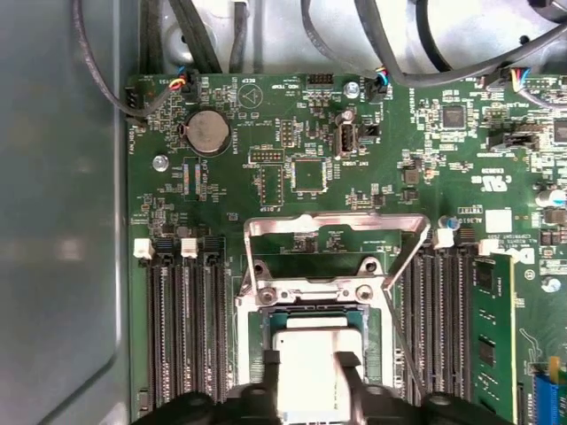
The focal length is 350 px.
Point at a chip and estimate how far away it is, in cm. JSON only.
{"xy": [454, 114], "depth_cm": 17.6}
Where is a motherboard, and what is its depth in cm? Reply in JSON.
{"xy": [294, 195], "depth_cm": 17.3}
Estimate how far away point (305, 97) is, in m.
0.174
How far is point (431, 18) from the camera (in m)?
0.191
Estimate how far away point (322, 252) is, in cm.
17.3
